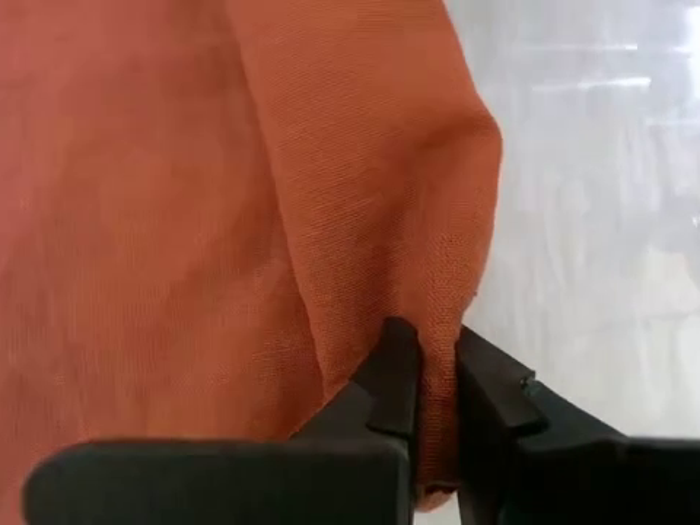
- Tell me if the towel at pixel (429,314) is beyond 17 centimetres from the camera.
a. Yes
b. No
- b. No
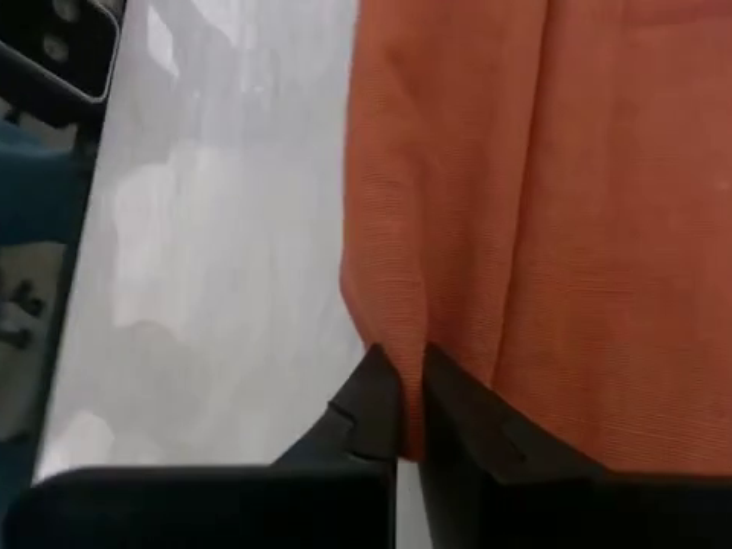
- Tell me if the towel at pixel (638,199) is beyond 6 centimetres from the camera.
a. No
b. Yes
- b. Yes
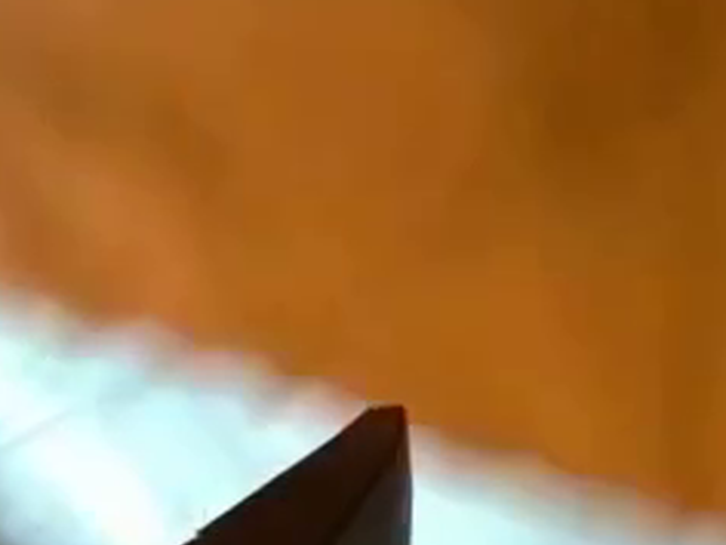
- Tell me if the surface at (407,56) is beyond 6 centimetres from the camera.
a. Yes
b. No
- a. Yes
